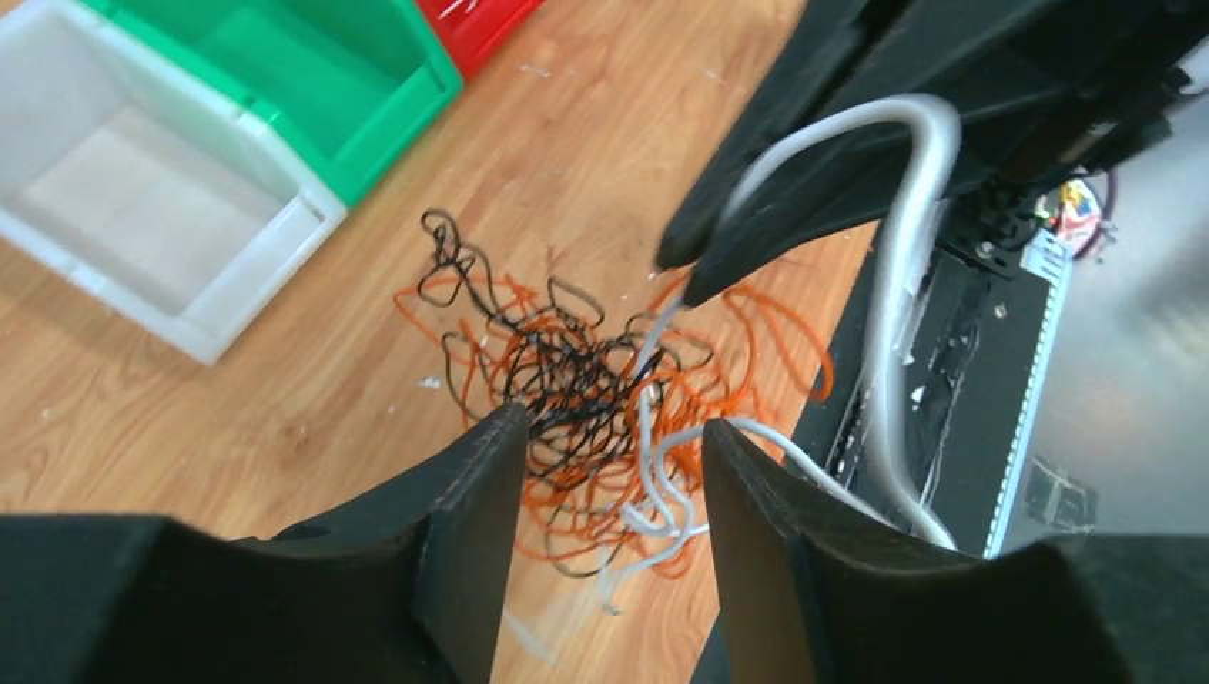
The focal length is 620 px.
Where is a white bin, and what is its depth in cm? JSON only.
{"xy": [166, 203], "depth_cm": 38.3}
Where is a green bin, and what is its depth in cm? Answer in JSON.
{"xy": [338, 67], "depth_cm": 43.3}
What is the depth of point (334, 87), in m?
0.428
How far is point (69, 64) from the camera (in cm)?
35.1
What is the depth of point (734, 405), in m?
0.420
